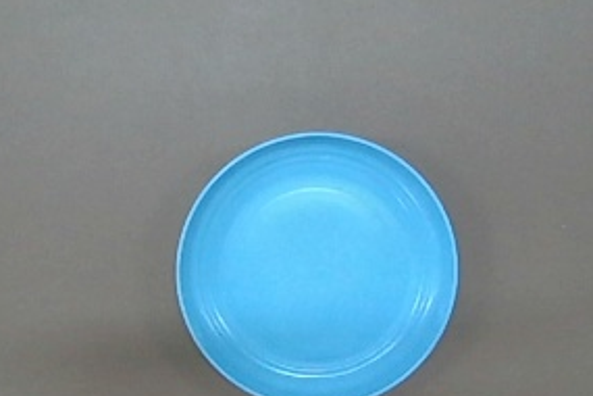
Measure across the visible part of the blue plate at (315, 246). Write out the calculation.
Actual span ≈ 19.6 cm
Opposite edges: (177, 270), (456, 270)
Apparent span = 456 − 177 = 279 px
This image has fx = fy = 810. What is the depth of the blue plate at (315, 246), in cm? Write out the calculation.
Distance = focal length × actual span ÷ apparent span = 810 × 19.6 ÷ 279 = 56.9 cm
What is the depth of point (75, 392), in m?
0.611
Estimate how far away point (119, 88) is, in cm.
57.6
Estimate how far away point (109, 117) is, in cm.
58.0
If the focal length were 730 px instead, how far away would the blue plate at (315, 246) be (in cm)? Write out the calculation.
Distance = focal length × actual span ÷ apparent span = 730 × 19.6 ÷ 279 = 51.3 cm
